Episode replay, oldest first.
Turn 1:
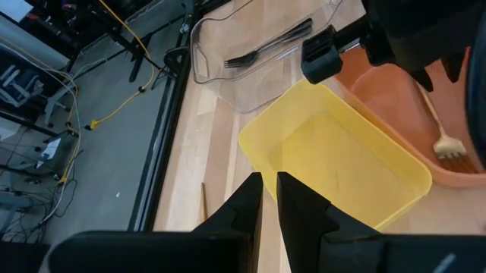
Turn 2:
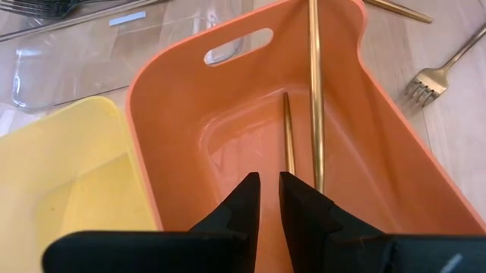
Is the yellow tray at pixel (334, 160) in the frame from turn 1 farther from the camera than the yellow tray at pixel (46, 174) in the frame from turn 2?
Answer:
yes
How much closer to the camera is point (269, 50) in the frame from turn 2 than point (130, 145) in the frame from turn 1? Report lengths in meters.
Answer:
2.07 m
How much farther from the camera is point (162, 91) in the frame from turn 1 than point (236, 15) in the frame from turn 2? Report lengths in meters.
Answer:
2.12 m
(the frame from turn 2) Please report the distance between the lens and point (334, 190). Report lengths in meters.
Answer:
0.18 m
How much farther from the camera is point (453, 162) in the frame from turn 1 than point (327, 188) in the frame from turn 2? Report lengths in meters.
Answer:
0.07 m
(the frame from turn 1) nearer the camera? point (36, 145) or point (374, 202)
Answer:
point (374, 202)
